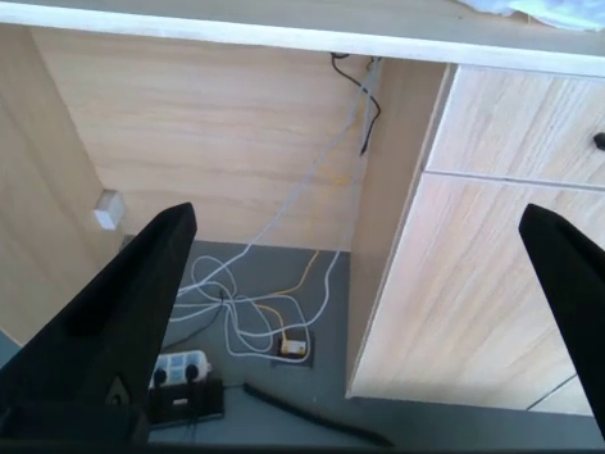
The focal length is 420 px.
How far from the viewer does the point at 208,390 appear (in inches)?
42.93

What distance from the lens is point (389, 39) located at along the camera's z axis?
0.369 metres

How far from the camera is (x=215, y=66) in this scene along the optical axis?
933 mm

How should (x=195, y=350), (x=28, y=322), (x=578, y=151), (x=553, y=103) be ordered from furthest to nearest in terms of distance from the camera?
(x=195, y=350) → (x=28, y=322) → (x=578, y=151) → (x=553, y=103)

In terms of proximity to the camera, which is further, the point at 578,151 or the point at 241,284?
the point at 241,284

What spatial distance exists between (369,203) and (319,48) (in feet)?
1.822

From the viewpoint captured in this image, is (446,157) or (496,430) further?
(496,430)

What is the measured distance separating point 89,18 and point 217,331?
0.945 metres

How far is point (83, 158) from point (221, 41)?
0.898 m

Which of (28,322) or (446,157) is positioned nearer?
(446,157)

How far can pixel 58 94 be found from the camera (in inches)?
40.50

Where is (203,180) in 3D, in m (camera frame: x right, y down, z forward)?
(-0.262, -0.124, 1.189)

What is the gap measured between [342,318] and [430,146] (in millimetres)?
844

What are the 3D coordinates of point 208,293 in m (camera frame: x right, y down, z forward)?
(-0.267, 0.193, 1.272)

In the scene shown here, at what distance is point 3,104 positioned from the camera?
0.887 metres

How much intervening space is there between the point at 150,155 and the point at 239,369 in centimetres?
60.3

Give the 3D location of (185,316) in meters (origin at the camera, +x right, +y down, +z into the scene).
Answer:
(-0.324, 0.252, 1.236)

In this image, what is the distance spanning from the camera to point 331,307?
1.244 m

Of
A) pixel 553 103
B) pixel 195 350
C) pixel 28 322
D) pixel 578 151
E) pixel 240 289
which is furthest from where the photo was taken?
pixel 240 289

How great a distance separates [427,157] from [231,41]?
23.1 cm

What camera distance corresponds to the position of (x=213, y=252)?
1.358 m

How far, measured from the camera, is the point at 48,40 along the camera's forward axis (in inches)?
36.85

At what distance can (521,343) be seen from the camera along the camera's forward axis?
0.769m
